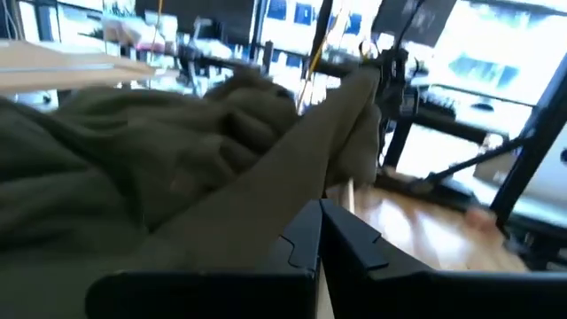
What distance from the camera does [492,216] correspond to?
746 millimetres

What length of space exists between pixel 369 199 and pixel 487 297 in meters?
0.752

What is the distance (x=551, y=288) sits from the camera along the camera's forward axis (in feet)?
0.108

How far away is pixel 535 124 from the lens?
68.4 cm

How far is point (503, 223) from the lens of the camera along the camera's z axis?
76.2 centimetres

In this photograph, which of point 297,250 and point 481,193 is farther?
point 481,193

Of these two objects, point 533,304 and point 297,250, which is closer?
point 533,304

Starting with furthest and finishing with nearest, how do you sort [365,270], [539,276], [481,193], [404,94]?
[481,193], [404,94], [365,270], [539,276]

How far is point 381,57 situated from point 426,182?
450 millimetres

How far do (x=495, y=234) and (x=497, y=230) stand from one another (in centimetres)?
2.3

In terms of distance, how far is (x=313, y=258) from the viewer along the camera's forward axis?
2.46 inches

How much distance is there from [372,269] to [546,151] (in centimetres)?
87.2

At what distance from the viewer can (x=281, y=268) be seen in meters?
0.058

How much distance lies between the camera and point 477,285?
0.110 ft

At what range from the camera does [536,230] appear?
0.720 metres

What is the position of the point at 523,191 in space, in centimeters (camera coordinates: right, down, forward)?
(61.4, 7.6, 73.4)

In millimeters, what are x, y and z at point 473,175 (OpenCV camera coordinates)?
(536, 36, 813)
